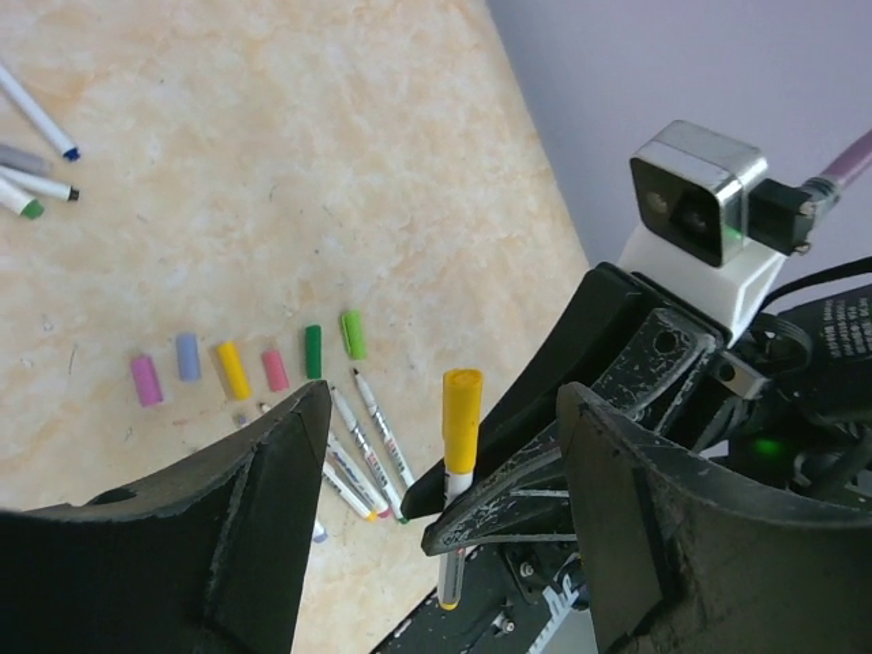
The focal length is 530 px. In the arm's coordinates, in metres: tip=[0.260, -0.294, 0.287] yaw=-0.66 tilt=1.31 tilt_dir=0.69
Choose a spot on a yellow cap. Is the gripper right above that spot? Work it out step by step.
Yellow cap: at (461, 384)
Going straight down, the gripper lands at: (184, 468)
Gap right in the image ≈ 0.010 m
Gap up in the image ≈ 0.007 m
Image right, in the arm's axes = (cos(yaw), sin(yaw)) = (cos(-0.66), sin(-0.66)) = (0.790, -0.613)
Image up, in the arm's axes = (-sin(yaw), cos(yaw)) = (0.613, 0.790)
Move = gap right · image right + gap up · image up = 0.010 · (0.790, -0.613) + 0.007 · (0.613, 0.790) = (0.012, -0.001) m
Target = tip + move = (0.260, -0.294) + (0.012, -0.001) = (0.272, -0.295) m
Length of the move = √(0.012² + (-0.001)²) = 0.012 m
Lined up (within 0.02 m)? 0.012 < 0.02, so yes
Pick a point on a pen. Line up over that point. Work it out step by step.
Pen: at (391, 446)
Going straight down, the gripper lands at: (184, 468)
Gap right in the image ≈ 0.161 m
Gap up in the image ≈ 0.030 m
Image right, in the arm's axes = (cos(yaw), sin(yaw)) = (cos(-0.66), sin(-0.66)) = (0.790, -0.613)
Image up, in the arm's axes = (-sin(yaw), cos(yaw)) = (0.613, 0.790)
Move = gap right · image right + gap up · image up = 0.161 · (0.790, -0.613) + 0.030 · (0.613, 0.790) = (0.146, -0.075) m
Target = tip + move = (0.260, -0.294) + (0.146, -0.075) = (0.406, -0.369) m
Length of the move = √(0.146² + (-0.075)²) = 0.164 m
Lined up to begin with (within 0.02 m)? 0.164 ≥ 0.02, so no
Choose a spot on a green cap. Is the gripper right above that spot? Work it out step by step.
Green cap: at (352, 330)
Going straight down, the gripper lands at: (184, 468)
Gap right in the image ≈ 0.111 m
Gap up in the image ≈ 0.120 m
Image right, in the arm's axes = (cos(yaw), sin(yaw)) = (cos(-0.66), sin(-0.66)) = (0.790, -0.613)
Image up, in the arm's axes = (-sin(yaw), cos(yaw)) = (0.613, 0.790)
Move = gap right · image right + gap up · image up = 0.111 · (0.790, -0.613) + 0.120 · (0.613, 0.790) = (0.161, 0.027) m
Target = tip + move = (0.260, -0.294) + (0.161, 0.027) = (0.421, -0.267) m
Length of the move = √(0.161² + 0.027²) = 0.163 m
Lined up (within 0.02 m)? 0.163 ≥ 0.02, so no
